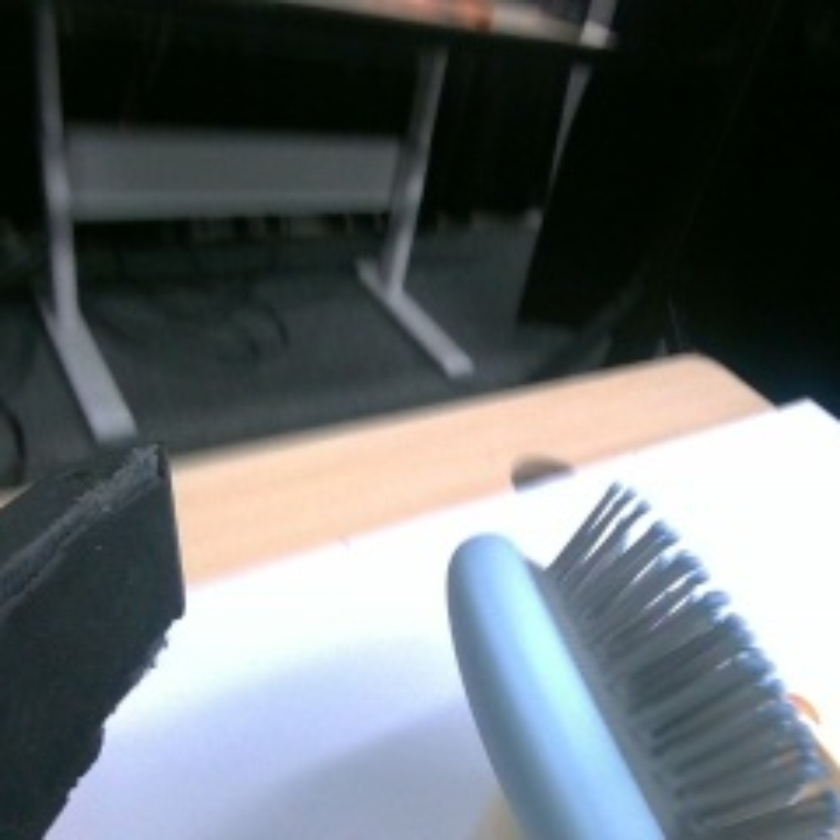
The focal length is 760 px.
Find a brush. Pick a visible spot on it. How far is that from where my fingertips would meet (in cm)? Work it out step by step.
Where the fingertips would meet: pixel (547, 470), depth ≈ 11.4 cm
Brush: pixel (645, 733), depth ≈ 9.7 cm
Forward = object depth − fingertip depth = 9.7 − 11.4 = -1.7 cm
Right of the fingertips ≈ 1.1 cm
Down from the fingertips ≈ 3.3 cm
Total distance = √(forward² + right² + down²) = √((-1.7)² + 1.1² + 3.3²) = 3.9 cm
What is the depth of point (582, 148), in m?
1.483
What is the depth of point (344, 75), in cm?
160.4
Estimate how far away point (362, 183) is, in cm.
169.3
